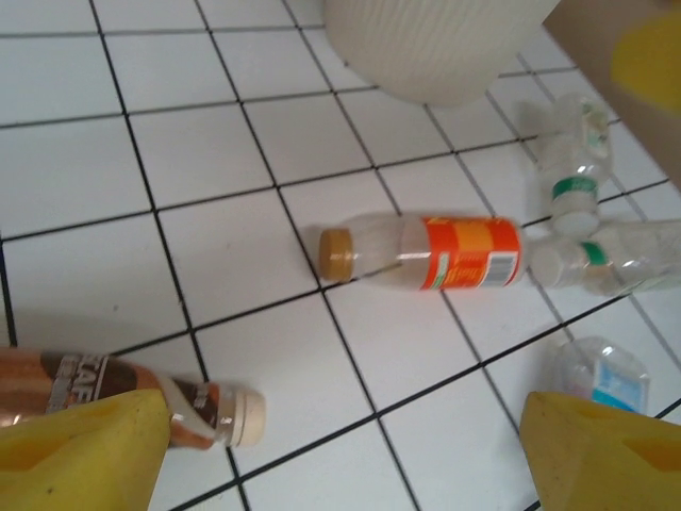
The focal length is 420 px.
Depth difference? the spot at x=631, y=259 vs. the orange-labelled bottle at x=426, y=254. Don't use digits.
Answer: Six centimetres
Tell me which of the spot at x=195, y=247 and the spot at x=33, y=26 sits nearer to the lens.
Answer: The spot at x=195, y=247
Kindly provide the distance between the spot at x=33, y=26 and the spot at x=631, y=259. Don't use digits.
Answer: Fifty-six centimetres
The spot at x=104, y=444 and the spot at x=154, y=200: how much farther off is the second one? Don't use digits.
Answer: Twenty-five centimetres
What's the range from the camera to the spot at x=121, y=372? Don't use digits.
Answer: Twenty-two centimetres
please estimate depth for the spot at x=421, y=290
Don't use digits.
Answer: Thirty-three centimetres
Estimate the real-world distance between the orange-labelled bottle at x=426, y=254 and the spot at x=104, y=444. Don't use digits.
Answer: Twenty-six centimetres
